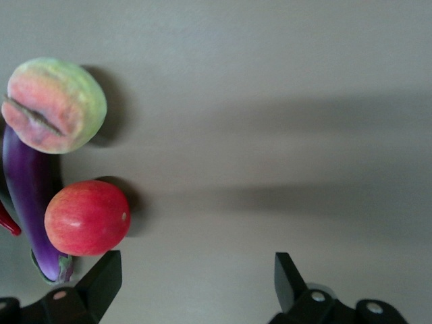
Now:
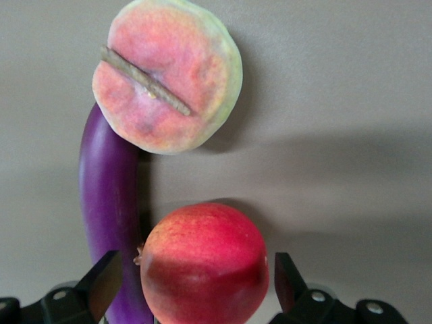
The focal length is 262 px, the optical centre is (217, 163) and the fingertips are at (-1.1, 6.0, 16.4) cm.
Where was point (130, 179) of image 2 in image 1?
[41, 163]
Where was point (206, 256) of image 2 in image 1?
[78, 212]
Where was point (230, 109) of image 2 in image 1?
[97, 127]
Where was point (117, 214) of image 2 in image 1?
[32, 186]
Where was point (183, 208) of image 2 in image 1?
[73, 184]
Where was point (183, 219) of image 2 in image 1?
[70, 191]
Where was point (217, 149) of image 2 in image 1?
[102, 144]
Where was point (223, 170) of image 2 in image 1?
[106, 159]
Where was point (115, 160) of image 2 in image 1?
[27, 154]
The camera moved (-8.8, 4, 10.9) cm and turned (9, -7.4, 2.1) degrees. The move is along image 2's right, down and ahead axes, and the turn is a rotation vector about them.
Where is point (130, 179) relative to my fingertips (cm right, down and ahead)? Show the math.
In image 1: (41, 163)
Lens distortion: small
Corrected for the turn = (41, 163) rotated by (-9, 7.4, -2.1) degrees = (85, 209)
Disparity in x = 85 − 130 = -45 px
Pixels from centre = 85 − 217 = -132 px
Depth = (focal length × move right − pixels from centre × move ahead) / disparity = (262 × (-8.8) − (-132) × 10.9) / (-45) = (-2305.6 − (-1438.8)) / (-45) = -866.8 / (-45) = 19.3 cm
Right of the camera = (x − centre x) × depth / focal length = (130 − 217) × 19.3 / 262 = -6.4 cm
Down from the camera = (y − centre y) × depth / focal length = (179 − 163) × 19.3 / 262 = 1.2 cm
From the fingertips = (right, down, depth) − fingertips = (-6.4, 1.2, 19.3) − (-1.1, 6.0, 16.4) = (-5.3, -4.8, 2.9) cm
Would the fingertips close on that exact spot? no
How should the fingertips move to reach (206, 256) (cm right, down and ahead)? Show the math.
In image 1: (78, 212)
Lens distortion: small
Corrected for the turn = (78, 212) rotated by (-9, 7.4, -2.1) degrees = (117, 257)
Disparity in x = 117 − 206 = -89 px
Pixels from centre = 117 − 217 = -100 px
Depth = (focal length × move right − pixels from centre × move ahead) / disparity = (262 × (-8.8) − (-100) × 10.9) / (-89) = (-2305.6 − (-1090)) / (-89) = -1215.6 / (-89) = 13.7 cm
Right of the camera = (x − centre x) × depth / focal length = (206 − 217) × 13.7 / 262 = -0.6 cm
Down from the camera = (y − centre y) × depth / focal length = (256 − 163) × 13.7 / 262 = 4.9 cm
From the fingertips = (right, down, depth) − fingertips = (-0.6, 4.9, 13.7) − (-1.1, 6.0, 16.4) = (0.5, -1.1, -2.7) cm
Would the fingertips close on that exact spot? maybe
